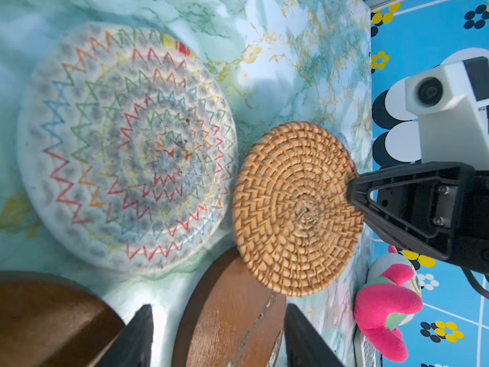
Which is nearer in depth, the whitish lacy coaster at 126,130 or the woven rattan coaster at 298,227? Format: JSON

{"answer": "whitish lacy coaster"}

is the whitish lacy coaster at 126,130 over 20 centimetres wide
Format: JSON

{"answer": false}

